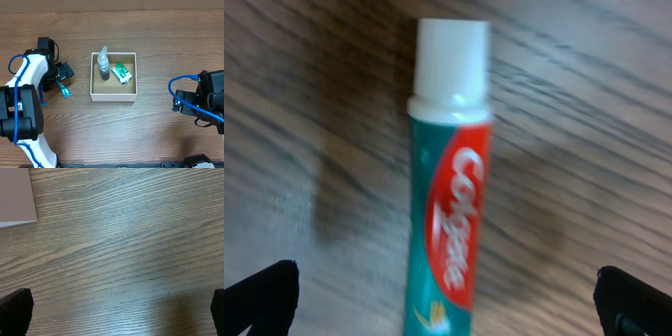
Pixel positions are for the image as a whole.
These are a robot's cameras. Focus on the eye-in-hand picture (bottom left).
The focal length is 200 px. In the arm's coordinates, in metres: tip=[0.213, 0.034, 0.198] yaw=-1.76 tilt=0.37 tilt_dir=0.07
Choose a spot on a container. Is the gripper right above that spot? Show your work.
Container: at (7, 182)
Spot straight below the gripper: (133, 242)
Error right in the picture ≈ -0.165 m
Error up in the picture ≈ 0.085 m
Picture right, in the arm's axes = (cos(yaw), sin(yaw)) = (cos(-1.76), sin(-1.76)) = (-0.188, -0.982)
Picture up, in the arm's axes = (-sin(yaw), cos(yaw)) = (0.982, -0.188)
Move = error right × picture right + error up × picture up = -0.165 × (-0.188, -0.982) + 0.085 × (0.982, -0.188) = (0.114, 0.146) m
New position = tip + move = (0.213, 0.034) + (0.114, 0.146) = (0.327, 0.180) m
Length of the move = √(0.114² + 0.146²) = 0.185 m
Lined up (within 0.02 m)? 0.185 ≥ 0.02, so no
